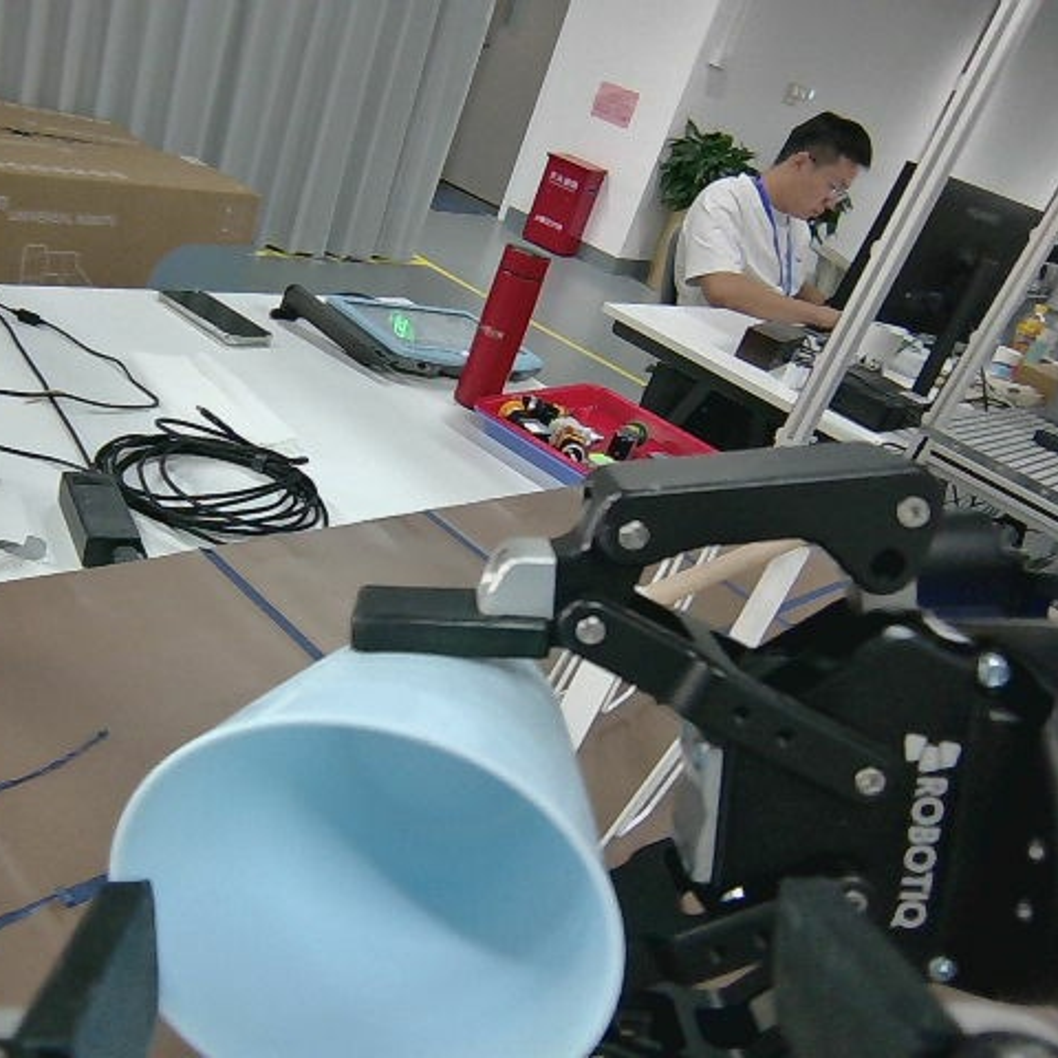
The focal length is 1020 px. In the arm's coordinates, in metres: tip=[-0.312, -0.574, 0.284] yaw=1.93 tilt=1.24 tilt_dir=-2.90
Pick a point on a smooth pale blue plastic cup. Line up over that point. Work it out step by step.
Smooth pale blue plastic cup: at (371, 860)
Going straight down, the gripper lands at: (477, 899)
Gap right in the image ≈ -0.008 m
Gap up in the image ≈ 0.039 m
Image right, in the arm's axes = (cos(yaw), sin(yaw)) = (cos(1.93), sin(1.93)) = (-0.352, 0.936)
Image up, in the arm's axes = (-sin(yaw), cos(yaw)) = (-0.936, -0.352)
Move = gap right × image right + gap up × image up = -0.008 × (-0.352, 0.936) + 0.039 × (-0.936, -0.352) = (-0.034, -0.021) m
Target = tip + move = (-0.312, -0.574) + (-0.034, -0.021) = (-0.346, -0.595) m
Distance to move = √((-0.034)² + (-0.021)²) = 0.040 m
Lined up before moving (within 0.02 m)? 0.040 ≥ 0.02, so no
